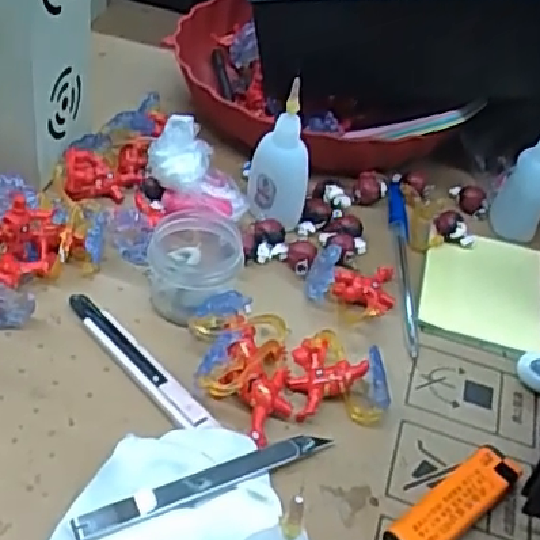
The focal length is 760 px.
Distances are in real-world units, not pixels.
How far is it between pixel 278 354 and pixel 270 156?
14.0cm

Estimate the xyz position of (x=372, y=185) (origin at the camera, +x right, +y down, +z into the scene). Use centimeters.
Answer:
(7.5, -6.2, 56.3)

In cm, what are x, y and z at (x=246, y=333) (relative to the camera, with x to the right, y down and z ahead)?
(-1.3, 3.5, 42.5)

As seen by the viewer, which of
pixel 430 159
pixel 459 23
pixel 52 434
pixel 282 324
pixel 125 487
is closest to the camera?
pixel 125 487

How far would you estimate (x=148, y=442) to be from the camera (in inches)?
14.21

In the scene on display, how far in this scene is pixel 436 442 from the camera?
0.413m

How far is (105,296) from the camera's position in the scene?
460 mm

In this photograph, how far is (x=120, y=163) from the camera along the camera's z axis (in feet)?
1.782

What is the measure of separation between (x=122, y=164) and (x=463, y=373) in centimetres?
27.1

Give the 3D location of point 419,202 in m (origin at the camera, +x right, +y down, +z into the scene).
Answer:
(0.110, -0.049, 0.568)

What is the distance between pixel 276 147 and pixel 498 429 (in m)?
0.215

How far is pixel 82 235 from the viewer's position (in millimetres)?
467

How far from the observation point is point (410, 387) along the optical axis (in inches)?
17.25

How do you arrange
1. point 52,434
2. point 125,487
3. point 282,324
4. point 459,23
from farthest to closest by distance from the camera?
point 459,23 → point 282,324 → point 52,434 → point 125,487

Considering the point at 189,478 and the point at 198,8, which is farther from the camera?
the point at 198,8

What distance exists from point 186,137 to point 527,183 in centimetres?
23.6

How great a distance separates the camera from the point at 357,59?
1.822 ft

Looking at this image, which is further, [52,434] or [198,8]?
[198,8]

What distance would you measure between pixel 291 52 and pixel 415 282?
19.1 cm

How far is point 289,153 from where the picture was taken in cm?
48.8

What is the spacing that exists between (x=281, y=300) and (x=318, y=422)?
0.093 metres

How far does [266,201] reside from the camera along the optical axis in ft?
1.711

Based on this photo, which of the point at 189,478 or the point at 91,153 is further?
the point at 91,153
